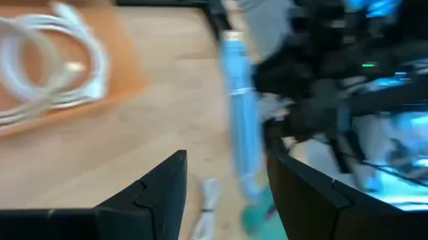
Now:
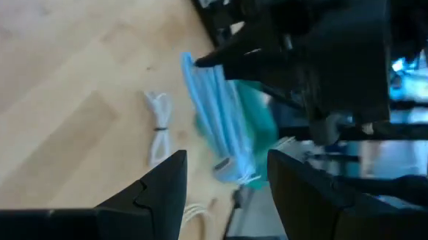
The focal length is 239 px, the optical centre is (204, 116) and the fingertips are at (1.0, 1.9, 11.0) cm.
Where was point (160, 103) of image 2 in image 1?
[210, 186]
